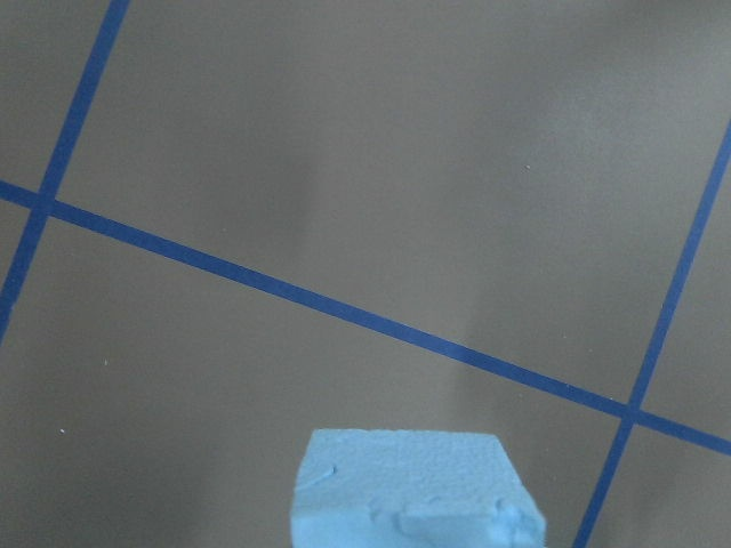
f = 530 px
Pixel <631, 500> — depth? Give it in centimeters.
37.2

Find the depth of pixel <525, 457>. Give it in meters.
0.359

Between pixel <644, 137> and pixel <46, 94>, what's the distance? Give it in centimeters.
37.5

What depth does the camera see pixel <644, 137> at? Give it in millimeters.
354

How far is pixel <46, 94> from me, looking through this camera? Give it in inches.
12.0

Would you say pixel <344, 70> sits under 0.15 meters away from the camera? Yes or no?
No.

